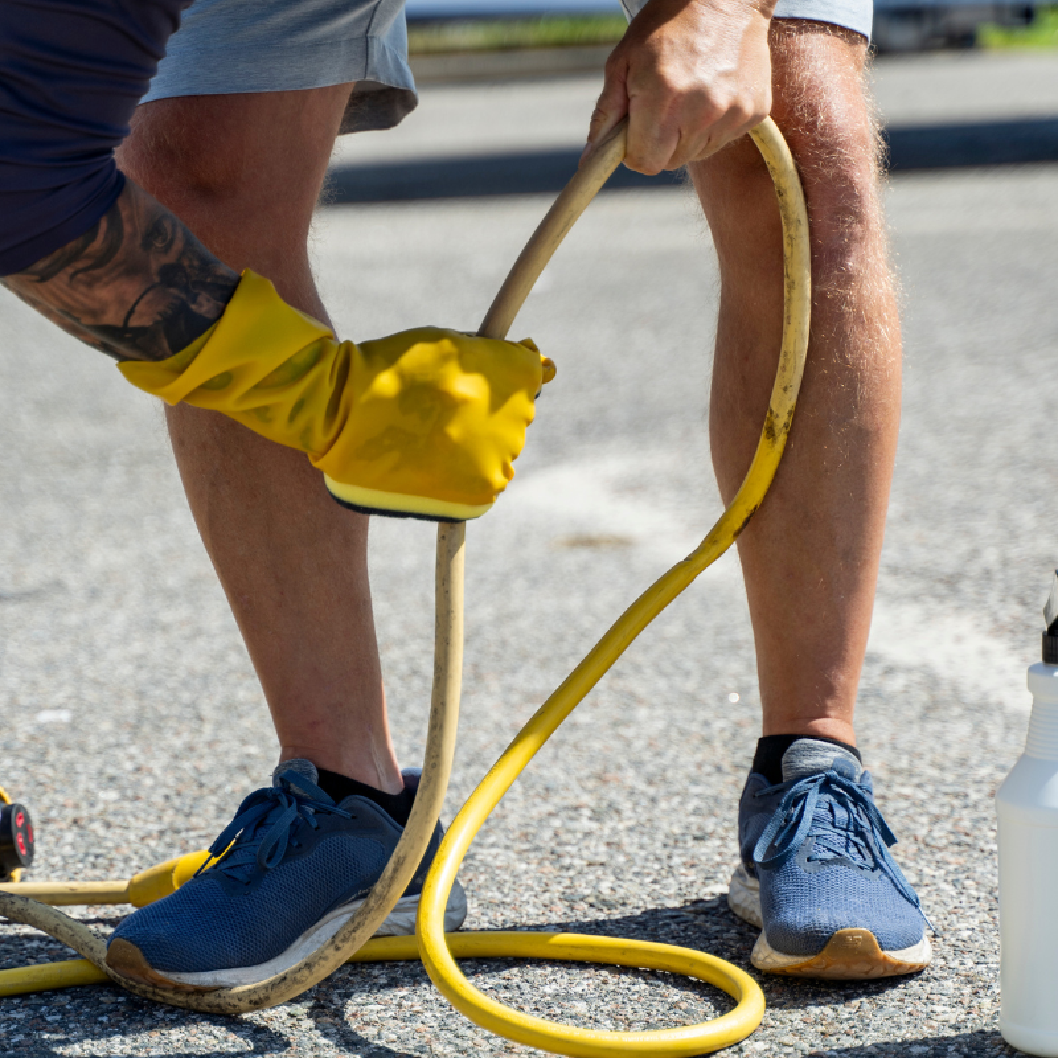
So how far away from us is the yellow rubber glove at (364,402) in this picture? around 43.4 in
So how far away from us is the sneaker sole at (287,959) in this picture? around 49.6 in
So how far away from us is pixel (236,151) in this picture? around 51.6 in
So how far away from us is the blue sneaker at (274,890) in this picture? around 50.0 in
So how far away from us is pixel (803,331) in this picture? around 49.8 in
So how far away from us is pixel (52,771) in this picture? around 63.2 in
